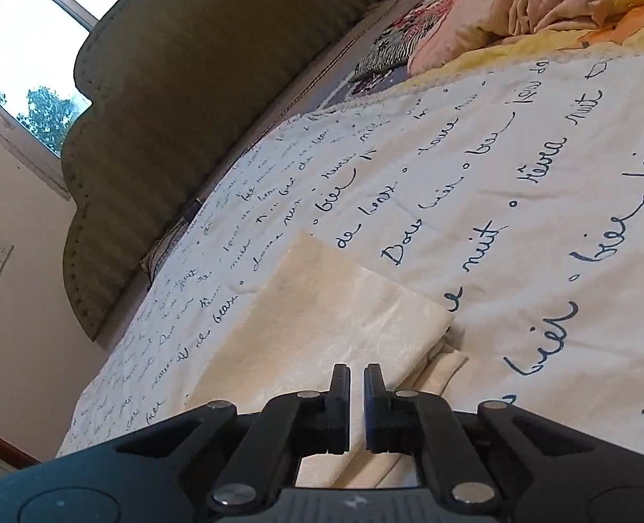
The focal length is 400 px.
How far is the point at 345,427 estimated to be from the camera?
9.1cm

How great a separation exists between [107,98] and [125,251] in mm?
580

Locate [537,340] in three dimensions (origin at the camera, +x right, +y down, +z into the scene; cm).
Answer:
(8.5, 3.1, 14.3)

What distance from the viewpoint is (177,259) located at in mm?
708

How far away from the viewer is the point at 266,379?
0.717ft

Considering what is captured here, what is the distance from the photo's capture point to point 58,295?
53.47 inches

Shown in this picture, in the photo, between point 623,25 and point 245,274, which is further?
point 245,274

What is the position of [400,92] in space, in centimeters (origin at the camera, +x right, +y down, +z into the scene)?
(9.7, -21.7, 48.1)

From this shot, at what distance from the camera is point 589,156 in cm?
17.9

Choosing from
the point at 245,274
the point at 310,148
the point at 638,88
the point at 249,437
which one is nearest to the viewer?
the point at 249,437

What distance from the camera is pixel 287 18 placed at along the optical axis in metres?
1.424

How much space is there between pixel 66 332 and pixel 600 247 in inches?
67.81

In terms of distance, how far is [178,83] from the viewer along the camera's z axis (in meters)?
1.347

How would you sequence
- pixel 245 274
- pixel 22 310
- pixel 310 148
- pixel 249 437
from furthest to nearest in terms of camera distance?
1. pixel 22 310
2. pixel 310 148
3. pixel 245 274
4. pixel 249 437

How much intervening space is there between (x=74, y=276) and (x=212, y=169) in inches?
26.57

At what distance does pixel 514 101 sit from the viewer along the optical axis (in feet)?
0.883

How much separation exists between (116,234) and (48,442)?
102.0cm

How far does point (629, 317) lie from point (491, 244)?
0.288 feet

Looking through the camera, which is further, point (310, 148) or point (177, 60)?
point (177, 60)

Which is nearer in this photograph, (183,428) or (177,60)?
(183,428)

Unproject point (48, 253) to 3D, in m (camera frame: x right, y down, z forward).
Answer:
(-1.066, -0.044, 1.320)

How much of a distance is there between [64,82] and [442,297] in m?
1.703

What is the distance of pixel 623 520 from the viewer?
0.038 metres
